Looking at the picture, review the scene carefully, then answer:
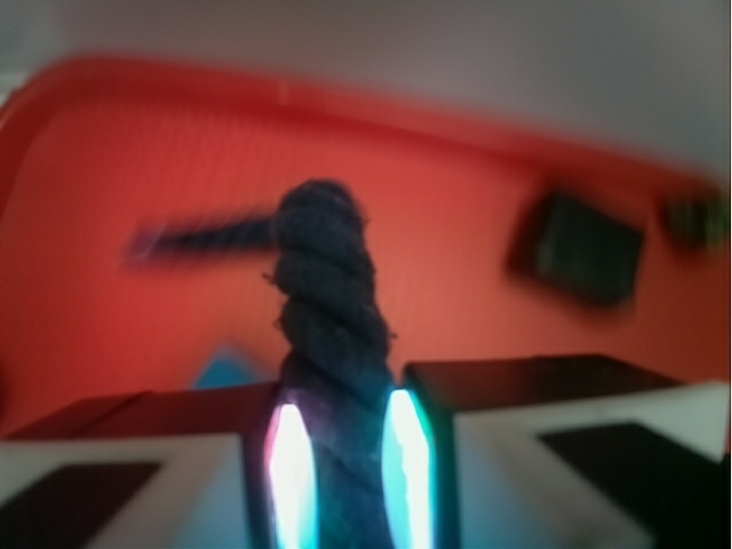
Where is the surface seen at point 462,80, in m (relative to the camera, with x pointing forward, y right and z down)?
(0.173, 0.054, -0.094)

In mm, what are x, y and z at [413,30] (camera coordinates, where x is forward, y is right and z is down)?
(174, 31, -119)

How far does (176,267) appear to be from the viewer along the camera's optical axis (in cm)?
16.5

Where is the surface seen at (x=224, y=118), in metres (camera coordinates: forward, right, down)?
(0.176, -0.058, -0.077)

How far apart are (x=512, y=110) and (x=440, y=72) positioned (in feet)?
0.125

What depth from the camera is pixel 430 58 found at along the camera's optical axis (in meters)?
0.173

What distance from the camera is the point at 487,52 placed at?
6.83 inches

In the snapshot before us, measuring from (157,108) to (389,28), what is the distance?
0.385 feet

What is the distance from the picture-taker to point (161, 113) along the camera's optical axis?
0.575 feet

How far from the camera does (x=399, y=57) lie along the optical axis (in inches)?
6.83

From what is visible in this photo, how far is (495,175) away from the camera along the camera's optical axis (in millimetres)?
173

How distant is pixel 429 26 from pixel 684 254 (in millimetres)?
164

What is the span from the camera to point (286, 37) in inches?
6.86

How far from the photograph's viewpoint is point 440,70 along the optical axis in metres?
0.173

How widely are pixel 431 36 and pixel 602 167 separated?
0.101m

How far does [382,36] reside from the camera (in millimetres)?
174
